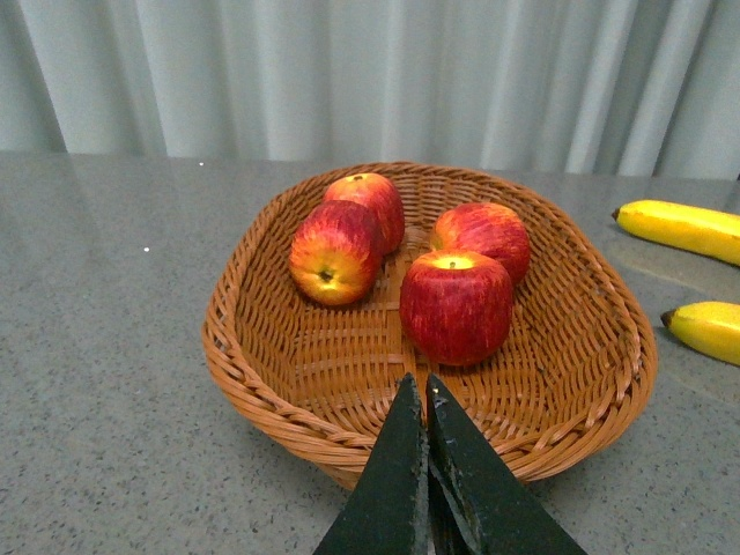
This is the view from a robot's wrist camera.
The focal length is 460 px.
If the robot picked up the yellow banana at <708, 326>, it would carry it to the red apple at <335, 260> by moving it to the left in the frame.
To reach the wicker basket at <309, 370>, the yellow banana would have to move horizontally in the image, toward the left.
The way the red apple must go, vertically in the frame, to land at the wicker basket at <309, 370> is down.
